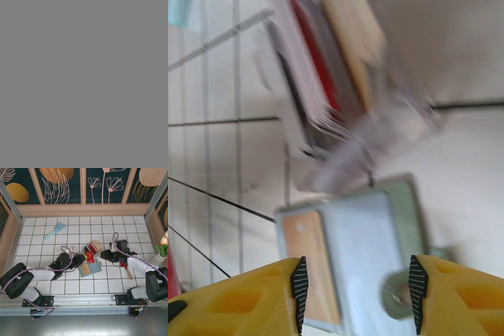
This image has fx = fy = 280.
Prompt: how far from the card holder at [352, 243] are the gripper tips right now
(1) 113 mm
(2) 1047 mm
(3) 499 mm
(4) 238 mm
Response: 1

